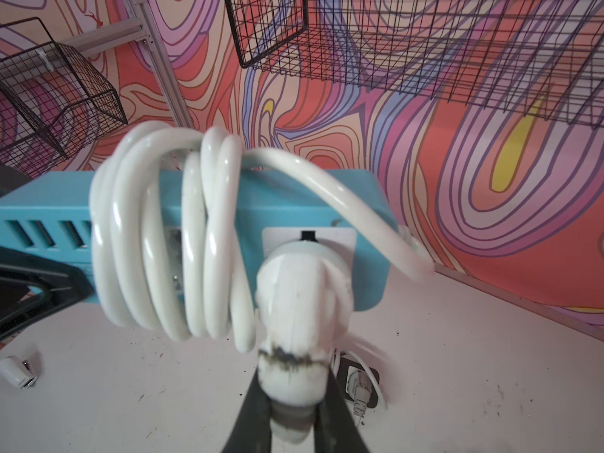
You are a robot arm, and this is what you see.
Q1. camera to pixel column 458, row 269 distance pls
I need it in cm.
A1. 55.1 centimeters

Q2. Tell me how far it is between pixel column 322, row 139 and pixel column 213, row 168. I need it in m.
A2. 0.487 meters

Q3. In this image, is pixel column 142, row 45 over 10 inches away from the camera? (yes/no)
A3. yes

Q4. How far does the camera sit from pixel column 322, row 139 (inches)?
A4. 21.3 inches

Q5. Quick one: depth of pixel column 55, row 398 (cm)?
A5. 41.7 centimeters

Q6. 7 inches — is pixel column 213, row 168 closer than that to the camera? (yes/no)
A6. yes

